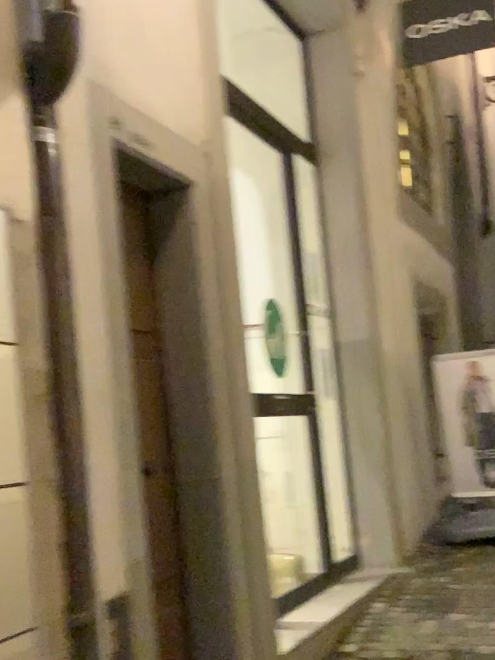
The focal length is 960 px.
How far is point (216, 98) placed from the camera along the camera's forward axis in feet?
11.6

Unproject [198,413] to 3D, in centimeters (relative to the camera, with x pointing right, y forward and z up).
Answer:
(-17, 331, -29)

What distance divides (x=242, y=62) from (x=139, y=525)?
2.93 meters

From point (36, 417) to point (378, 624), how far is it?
257cm

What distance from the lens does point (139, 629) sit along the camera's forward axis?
97.2 inches

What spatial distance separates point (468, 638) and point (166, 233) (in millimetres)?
2096

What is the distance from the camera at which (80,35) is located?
8.43 feet

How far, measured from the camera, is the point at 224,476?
3294mm

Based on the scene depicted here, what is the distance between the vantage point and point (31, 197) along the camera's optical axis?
2264 millimetres

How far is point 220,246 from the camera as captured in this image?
135 inches

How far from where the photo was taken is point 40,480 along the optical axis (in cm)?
216

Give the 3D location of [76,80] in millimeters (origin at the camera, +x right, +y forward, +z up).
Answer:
(-448, 2506, 653)

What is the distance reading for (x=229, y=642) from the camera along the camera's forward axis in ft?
10.4

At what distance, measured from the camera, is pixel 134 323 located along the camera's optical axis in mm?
2831

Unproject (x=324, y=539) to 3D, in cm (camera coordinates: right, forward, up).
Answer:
(39, 489, -107)
